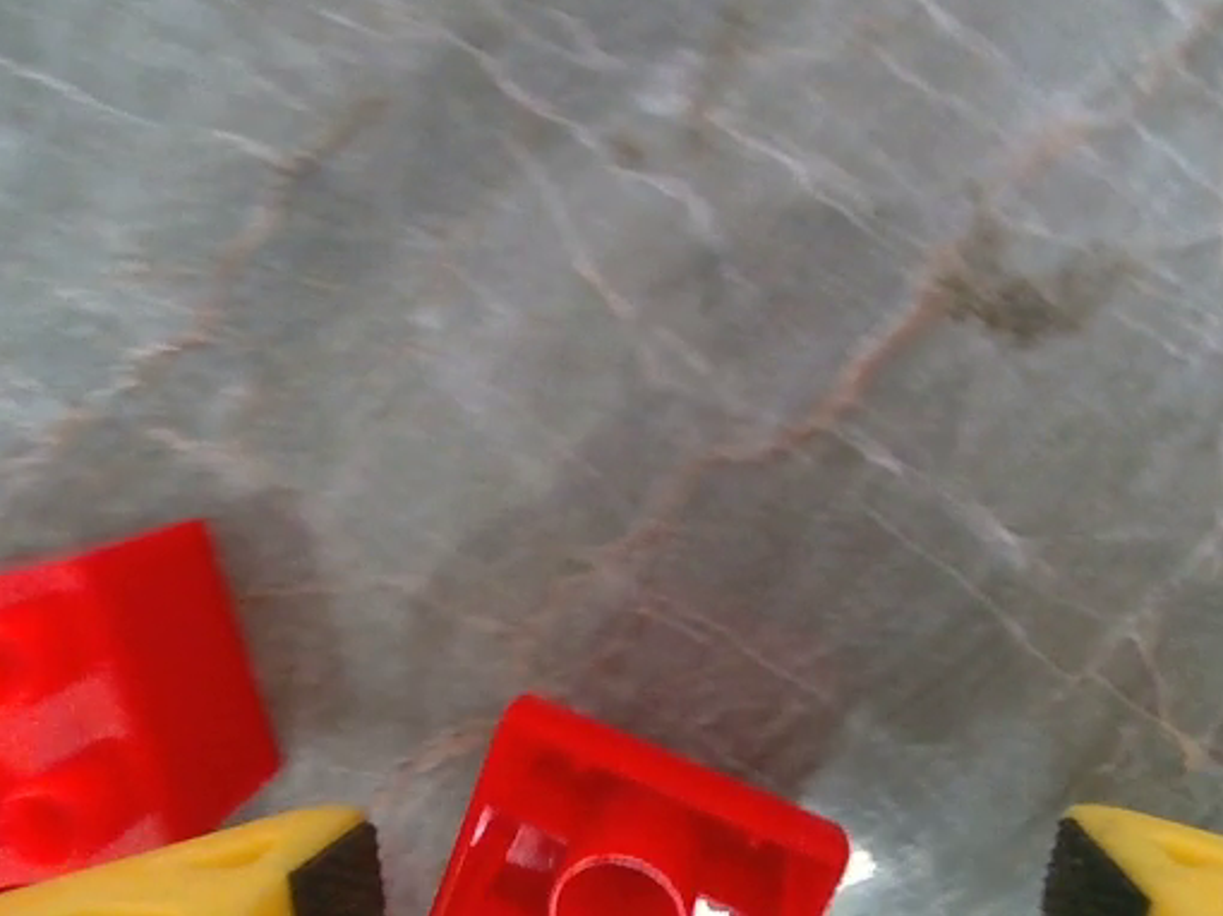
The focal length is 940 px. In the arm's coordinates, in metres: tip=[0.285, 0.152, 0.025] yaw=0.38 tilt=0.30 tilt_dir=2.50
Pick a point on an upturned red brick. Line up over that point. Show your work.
Upturned red brick: pixel (617, 912)
Where the gripper would land: (713, 848)
Error right in the image ≈ -0.007 m
Error up in the image ≈ -0.001 m
Image right, in the arm's axes = (cos(yaw), sin(yaw)) = (cos(0.38), sin(0.38)) = (0.929, 0.371)
Image up, in the arm's axes = (-sin(yaw), cos(yaw)) = (-0.371, 0.929)
Move = error right × image right + error up × image up = -0.007 × (0.929, 0.371) + (-0.001) × (-0.371, 0.929) = (-0.006, -0.004) m
Goal = tip + move = (0.285, 0.152) + (-0.006, -0.004) = (0.279, 0.148) m
Distance to move = √((-0.006)² + (-0.004)²) = 0.007 m
Lined up before moving (within 0.02 m)? 0.007 < 0.02, so yes
